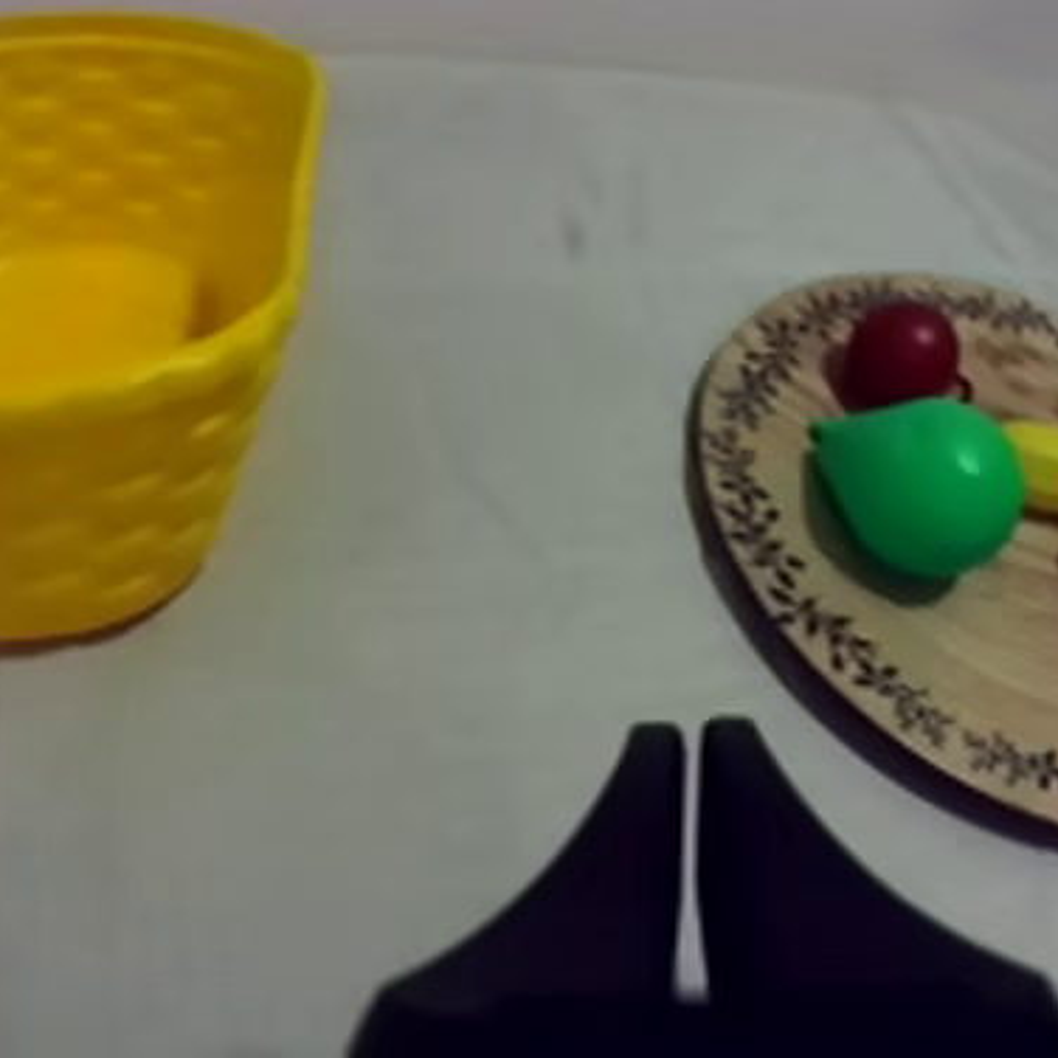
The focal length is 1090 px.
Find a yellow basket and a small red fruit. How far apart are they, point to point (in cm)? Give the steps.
Yellow basket: pixel (29, 285), depth ~ 39.5 cm
Small red fruit: pixel (901, 353), depth ~ 45.6 cm
Offset across the image ~ 37.1 cm
Depth offset = 45.6 - 39.5 = 6.1 cm
Straight-line distance = sqrt(offset across the image**2 + depth offset**2) = sqrt(37.1**2 + 6.1**2) = 37.6 cm
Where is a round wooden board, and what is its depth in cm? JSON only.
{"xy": [1045, 761], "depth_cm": 36.0}
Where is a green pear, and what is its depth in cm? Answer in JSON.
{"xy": [927, 485], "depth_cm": 37.7}
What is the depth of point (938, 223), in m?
0.623
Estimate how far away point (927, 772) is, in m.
0.358
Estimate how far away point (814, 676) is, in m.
0.374
